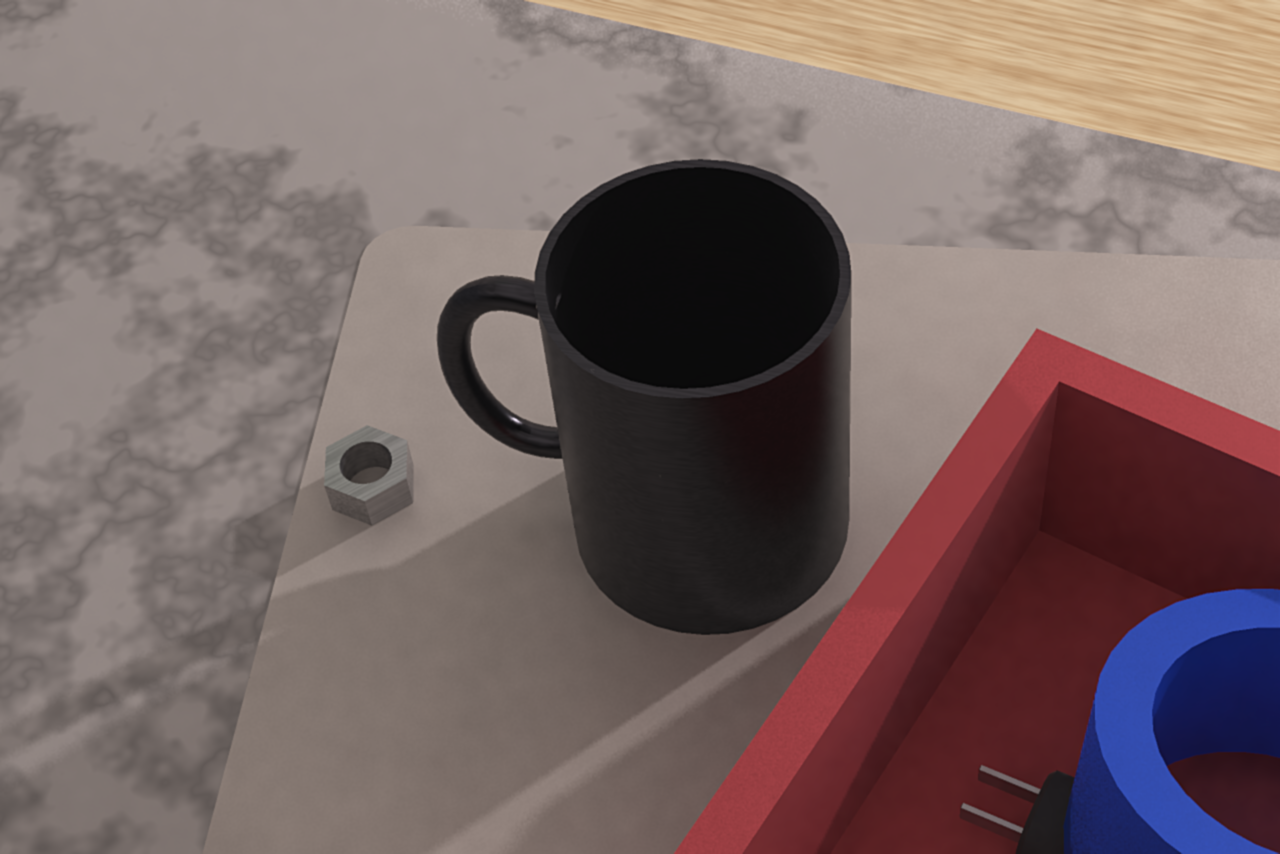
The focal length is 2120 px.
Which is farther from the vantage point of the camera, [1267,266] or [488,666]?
[1267,266]

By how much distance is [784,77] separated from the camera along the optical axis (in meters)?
0.771

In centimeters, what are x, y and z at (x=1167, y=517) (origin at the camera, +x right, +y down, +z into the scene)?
(14.9, 2.6, 59.8)

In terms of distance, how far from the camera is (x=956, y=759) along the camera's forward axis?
1.948 ft

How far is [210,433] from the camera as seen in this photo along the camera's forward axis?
68.9 centimetres

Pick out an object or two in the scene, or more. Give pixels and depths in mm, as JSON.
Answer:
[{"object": "mug", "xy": [693, 463], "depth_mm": 560}]

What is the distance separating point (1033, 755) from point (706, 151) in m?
0.262

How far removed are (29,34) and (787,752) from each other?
464mm

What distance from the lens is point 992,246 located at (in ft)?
2.342

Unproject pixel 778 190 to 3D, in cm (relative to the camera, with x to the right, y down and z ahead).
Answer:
(3.8, -6.5, 58.3)

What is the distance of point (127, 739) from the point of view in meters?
0.622

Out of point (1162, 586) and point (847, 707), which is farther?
point (1162, 586)

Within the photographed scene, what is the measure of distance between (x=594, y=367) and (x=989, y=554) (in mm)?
131

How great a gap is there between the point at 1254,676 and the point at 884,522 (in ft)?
0.436

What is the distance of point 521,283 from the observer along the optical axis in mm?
586

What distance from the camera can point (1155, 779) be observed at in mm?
502

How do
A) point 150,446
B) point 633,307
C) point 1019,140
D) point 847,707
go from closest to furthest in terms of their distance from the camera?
point 847,707 → point 633,307 → point 150,446 → point 1019,140

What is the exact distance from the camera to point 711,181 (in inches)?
23.28
